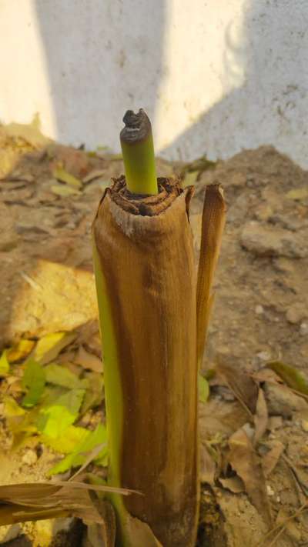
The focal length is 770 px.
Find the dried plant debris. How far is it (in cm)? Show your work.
Location: (249, 471)
Edges: (236, 432), (269, 525)
Apparent span = sqrt((269 - 236)^2 + (525 - 432)^2) = 99 px
Physical span: about 9.7 cm
Depth = focal length * physical span / apparent span = 770 * 9.7 / 99 = 75.4 cm
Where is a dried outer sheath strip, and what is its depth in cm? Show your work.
Location: (208, 260)
Edges: (199, 365), (215, 185)
Apparent span = sqrt((215 - 199)^2 + (365 - 185)^2) = 181 px
Physical span: about 13.9 cm
Depth = focal length * physical span / apparent span = 770 * 13.9 / 181 = 59.1 cm
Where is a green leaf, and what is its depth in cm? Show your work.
Location: (84, 451)
Edges: (48, 474), (106, 435)
Apparent span = sqrt((106 - 48)^2 + (474 - 435)^2) = 70 px
Physical span: about 7.1 cm
Depth = focal length * physical span / apparent span = 770 * 7.1 / 70 = 78.1 cm
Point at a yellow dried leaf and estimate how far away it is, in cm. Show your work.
Location: (51, 346)
Edges: (33, 358), (74, 332)
Apparent span = sqrt((74 - 33)^2 + (358 - 332)^2) = 49 px
Physical span: about 6.1 cm
Depth = focal length * physical span / apparent span = 770 * 6.1 / 49 = 95.9 cm
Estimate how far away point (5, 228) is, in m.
1.180
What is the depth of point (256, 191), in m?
1.218
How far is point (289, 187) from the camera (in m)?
1.206
